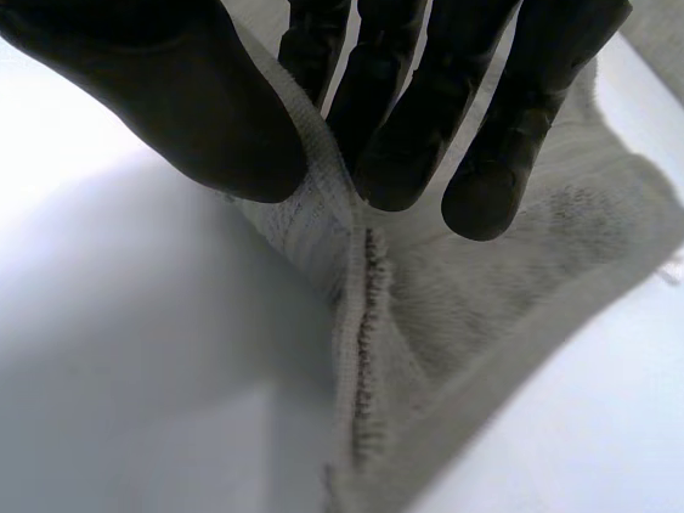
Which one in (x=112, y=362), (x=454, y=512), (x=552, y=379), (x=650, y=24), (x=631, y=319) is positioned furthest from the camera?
(x=650, y=24)

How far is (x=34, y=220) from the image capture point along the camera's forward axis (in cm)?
12.9

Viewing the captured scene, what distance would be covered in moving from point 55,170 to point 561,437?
211 millimetres

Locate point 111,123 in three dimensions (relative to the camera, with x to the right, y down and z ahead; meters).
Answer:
(-0.078, -0.045, 0.157)

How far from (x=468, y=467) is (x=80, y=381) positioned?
0.13m

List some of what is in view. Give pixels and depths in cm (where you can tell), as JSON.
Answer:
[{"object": "towel", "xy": [428, 319]}, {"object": "tag", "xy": [672, 270], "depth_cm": 32.6}]

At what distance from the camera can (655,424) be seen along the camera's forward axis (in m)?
0.24

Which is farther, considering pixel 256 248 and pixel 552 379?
pixel 552 379

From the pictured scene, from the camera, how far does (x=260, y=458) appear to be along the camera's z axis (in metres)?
0.13

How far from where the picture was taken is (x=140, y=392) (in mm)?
124

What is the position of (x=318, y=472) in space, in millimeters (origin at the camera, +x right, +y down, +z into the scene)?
(-7, 62, 139)

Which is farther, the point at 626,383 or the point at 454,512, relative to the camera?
the point at 626,383

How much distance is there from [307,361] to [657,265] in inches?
10.71

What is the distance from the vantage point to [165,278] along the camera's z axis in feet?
0.46

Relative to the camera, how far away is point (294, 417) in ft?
0.47

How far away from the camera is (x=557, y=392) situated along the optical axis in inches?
8.32

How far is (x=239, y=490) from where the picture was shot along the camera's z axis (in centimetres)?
12.6

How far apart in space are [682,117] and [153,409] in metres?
0.63
